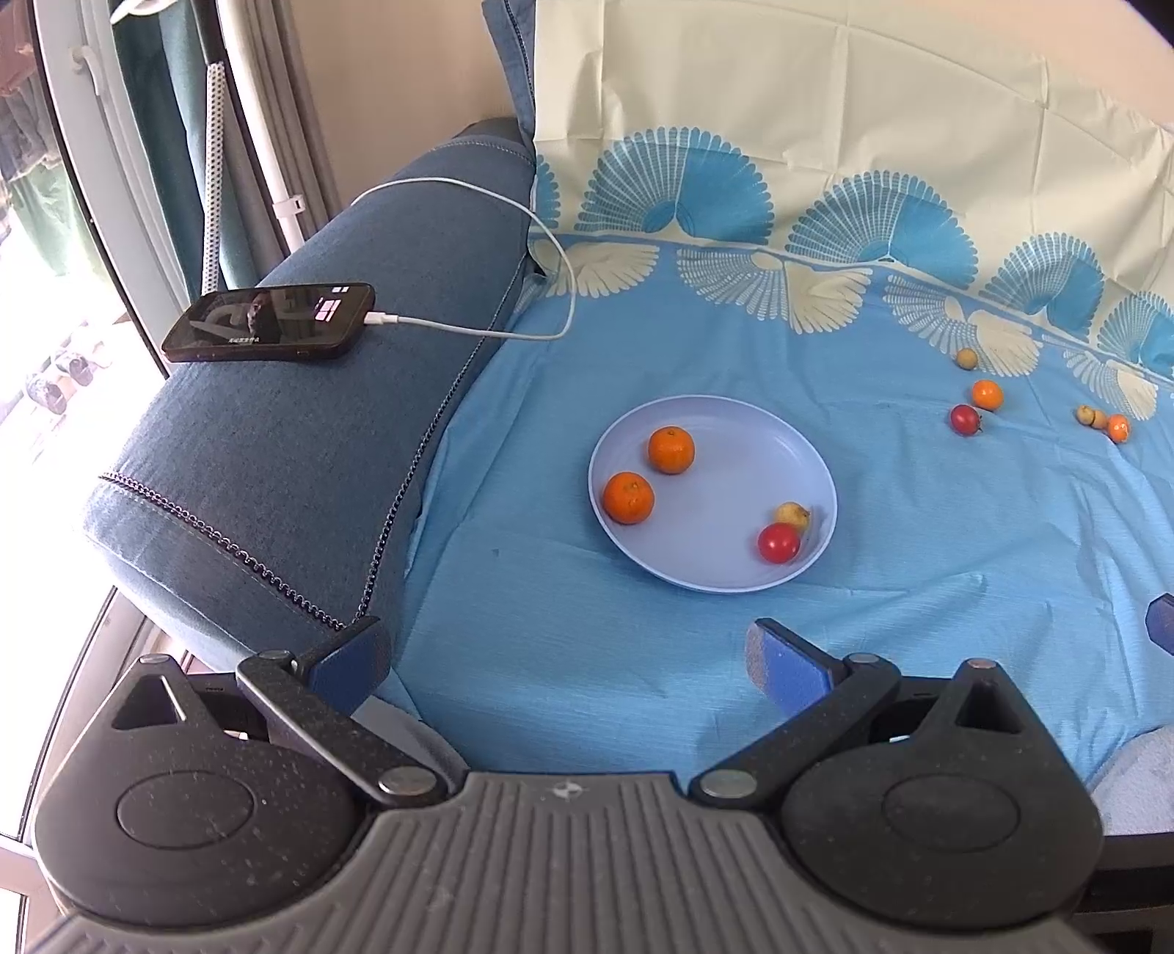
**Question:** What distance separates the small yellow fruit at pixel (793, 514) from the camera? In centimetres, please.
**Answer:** ~38.2 centimetres

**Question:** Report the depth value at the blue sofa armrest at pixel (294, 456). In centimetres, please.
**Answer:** ~29.0 centimetres

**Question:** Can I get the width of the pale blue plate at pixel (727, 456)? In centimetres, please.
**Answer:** ~19.5 centimetres

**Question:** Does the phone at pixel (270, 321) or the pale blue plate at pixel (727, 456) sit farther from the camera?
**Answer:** the pale blue plate

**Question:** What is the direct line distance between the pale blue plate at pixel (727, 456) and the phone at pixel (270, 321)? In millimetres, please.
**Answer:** ~368 millimetres

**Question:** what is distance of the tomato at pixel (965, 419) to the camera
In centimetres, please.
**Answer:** ~44.4 centimetres

